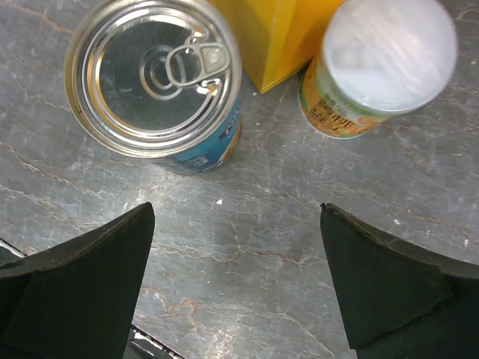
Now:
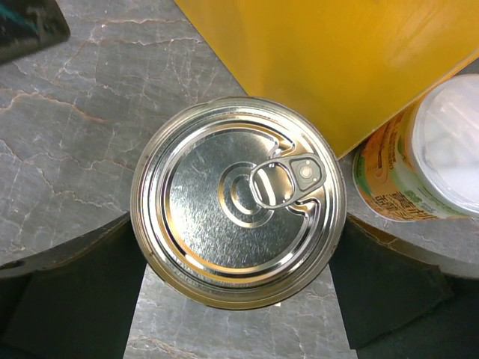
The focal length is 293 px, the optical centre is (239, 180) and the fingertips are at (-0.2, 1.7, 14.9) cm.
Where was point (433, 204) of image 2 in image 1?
[342, 104]
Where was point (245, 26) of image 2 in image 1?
out of view
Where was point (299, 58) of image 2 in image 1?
out of view
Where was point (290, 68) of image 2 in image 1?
out of view
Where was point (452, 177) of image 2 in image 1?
[356, 78]
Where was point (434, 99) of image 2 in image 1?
[347, 6]
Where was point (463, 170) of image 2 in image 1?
[367, 72]
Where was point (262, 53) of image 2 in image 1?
out of view
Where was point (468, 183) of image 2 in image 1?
[370, 83]
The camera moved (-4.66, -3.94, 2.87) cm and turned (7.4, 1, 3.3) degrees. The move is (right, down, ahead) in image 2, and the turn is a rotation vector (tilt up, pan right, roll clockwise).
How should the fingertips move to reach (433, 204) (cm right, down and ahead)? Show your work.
Match in image 1: (342, 104)
Lens distortion: small
Corrected for the turn = (342, 104) rotated by (-7.4, -1, -3.3) degrees = (330, 138)
Shift in x = 330 - 433 = -103 px
Pixels from centre = 330 - 239 = 91 px
Depth = (focal length × move right - pixels from centre × move ahead) / shift = (293 × (-4.66) - 91 × 2.87) / (-103) = (-1365.38 - 261.17) / (-103) = -1626.55 / (-103) = 15.8 cm
Right of the camera = (x - centre x) × depth / focal length = (433 - 239) × 15.8 / 293 = 10.5 cm
Down from the camera = (y - centre y) × depth / focal length = (204 - 180) × 15.8 / 293 = 1.3 cm
From the fingertips = (right, down, depth) - fingertips = (10.5, 1.3, 15.8) - (-0.2, 1.7, 14.9) = (10.7, -0.4, 0.9) cm
Between the fingers? no
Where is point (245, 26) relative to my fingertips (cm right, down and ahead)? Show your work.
Match in image 1: out of view, so can't triangulate
Depth ≈ 16.6 cm
Right of the camera = (x - centre x) × depth / focal length = (245 - 239) × 16.6 / 293 = 0.3 cm
Down from the camera = (y - centre y) × depth / focal length = (26 - 180) × 16.6 / 293 = -8.7 cm
From the fingertips = (right, down, depth) - fingertips = (0.3, -8.7, 16.6) - (-0.2, 1.7, 14.9) = (0.5, -10.4, 1.7) cm
Between the fingers? no
